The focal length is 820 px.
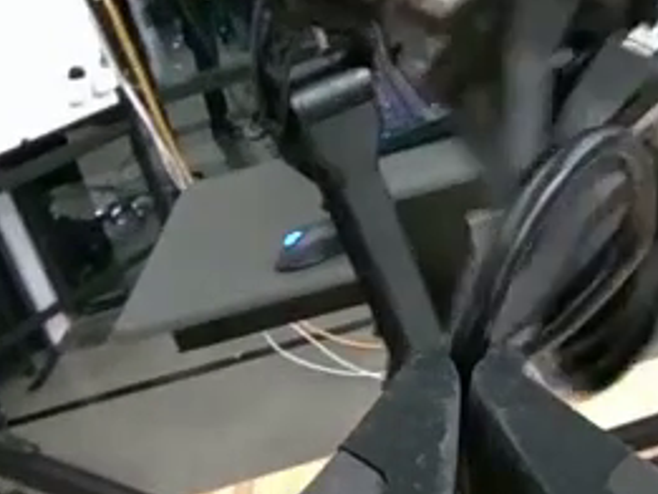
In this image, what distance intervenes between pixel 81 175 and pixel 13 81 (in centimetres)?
69.9

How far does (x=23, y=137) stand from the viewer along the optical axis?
2832 mm

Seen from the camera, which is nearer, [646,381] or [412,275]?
[412,275]

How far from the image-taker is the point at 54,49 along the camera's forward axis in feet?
9.53

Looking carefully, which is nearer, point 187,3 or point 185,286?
point 185,286

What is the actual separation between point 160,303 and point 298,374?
1.69 metres

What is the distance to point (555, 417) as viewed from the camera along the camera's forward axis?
8.2cm

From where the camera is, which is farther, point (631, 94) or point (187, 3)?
point (187, 3)

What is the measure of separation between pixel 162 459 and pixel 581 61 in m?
2.33

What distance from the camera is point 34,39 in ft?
9.34

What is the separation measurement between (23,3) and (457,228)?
7.767 ft

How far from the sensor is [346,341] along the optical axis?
2.75 meters

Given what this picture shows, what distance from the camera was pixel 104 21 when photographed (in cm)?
306.0

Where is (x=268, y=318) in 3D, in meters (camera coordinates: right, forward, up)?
(-0.068, 0.958, -0.083)

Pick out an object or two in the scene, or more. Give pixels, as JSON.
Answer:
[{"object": "spool", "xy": [588, 253]}]

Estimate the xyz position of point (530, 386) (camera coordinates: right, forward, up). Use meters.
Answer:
(0.023, 0.090, -0.016)

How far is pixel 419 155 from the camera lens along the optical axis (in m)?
1.00

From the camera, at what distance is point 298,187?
1.27m
